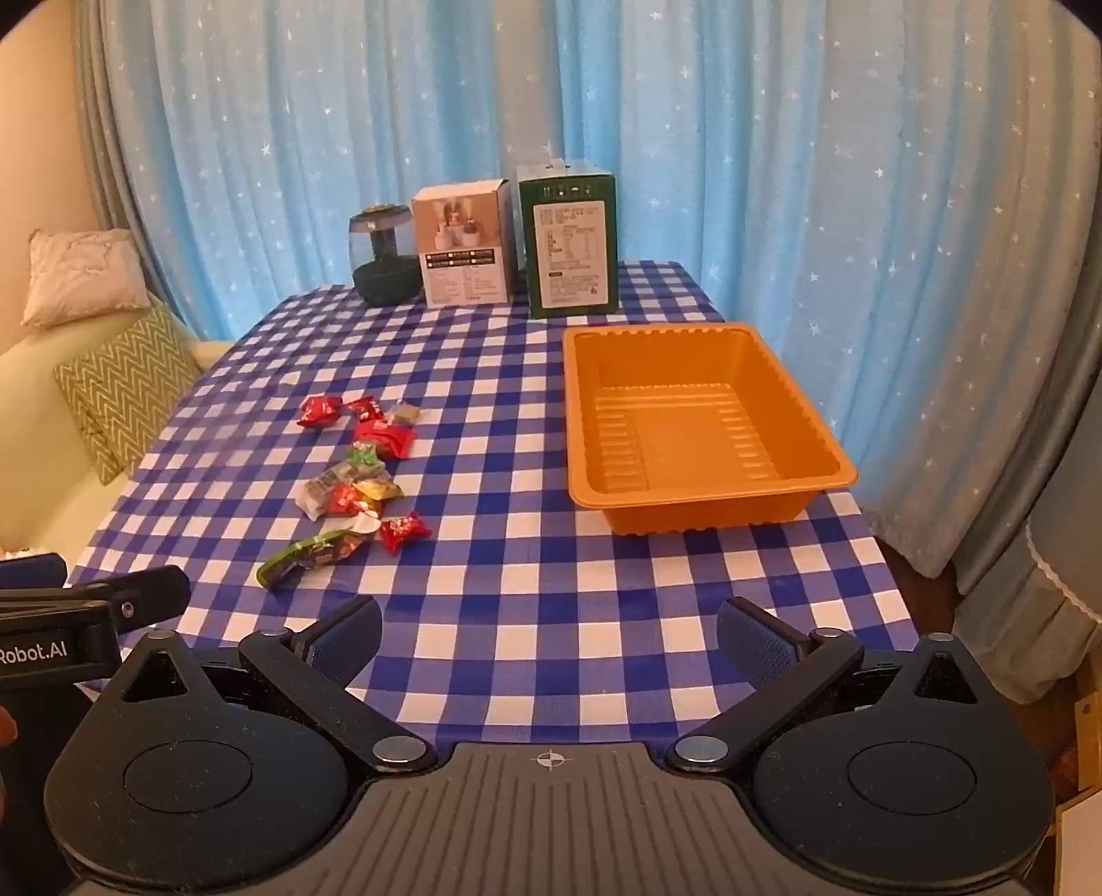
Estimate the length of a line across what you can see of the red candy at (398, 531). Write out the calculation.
Actual span: about 3.6 cm
Endpoints: (381, 541), (421, 519)
Apparent span = sqrt((421 - 381)^2 + (541 - 519)^2) = 46 px
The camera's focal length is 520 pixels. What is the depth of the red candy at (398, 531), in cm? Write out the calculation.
Distance from the camera = focal length * actual span / apparent span = 520 * 3.6 / 46 = 40.7 cm
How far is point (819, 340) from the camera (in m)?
0.916
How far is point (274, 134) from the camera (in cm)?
87.8
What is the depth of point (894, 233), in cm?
73.0
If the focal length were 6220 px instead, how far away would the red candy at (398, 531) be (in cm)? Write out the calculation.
Distance from the camera = focal length * actual span / apparent span = 6220 * 3.6 / 46 = 486.8 cm
